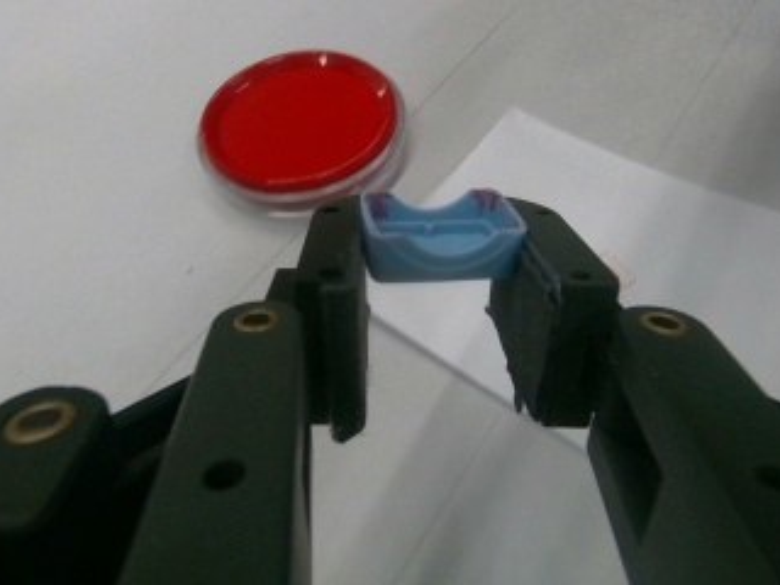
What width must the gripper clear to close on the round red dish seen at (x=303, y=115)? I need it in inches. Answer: about 2.9 in
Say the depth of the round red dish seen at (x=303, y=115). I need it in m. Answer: about 0.203 m
